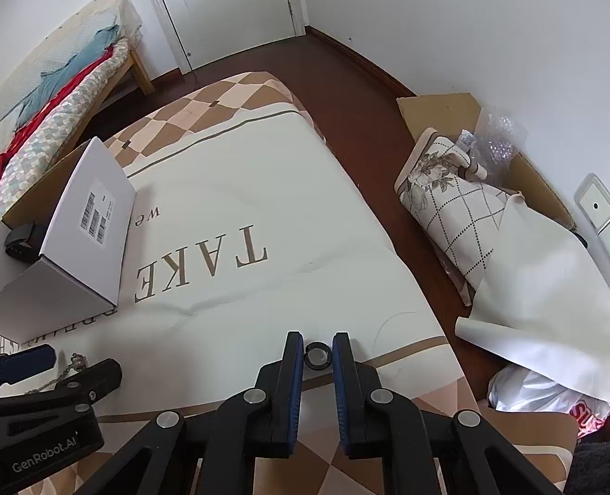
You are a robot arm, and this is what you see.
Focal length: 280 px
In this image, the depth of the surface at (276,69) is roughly 1.345 meters.
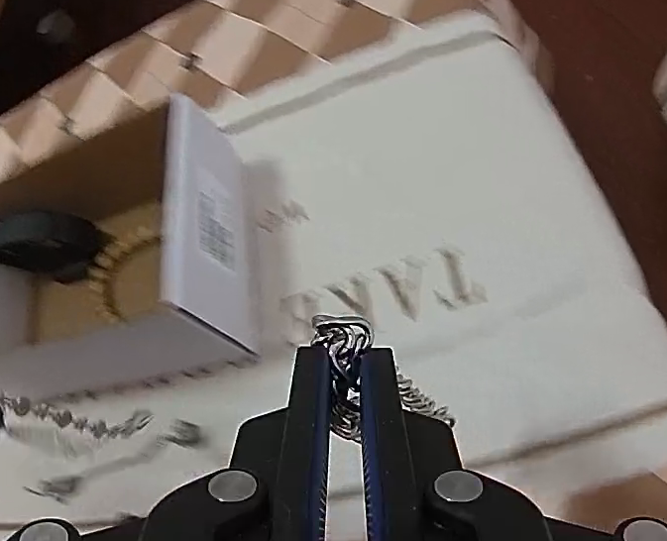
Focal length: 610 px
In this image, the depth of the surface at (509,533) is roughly 0.071 meters.
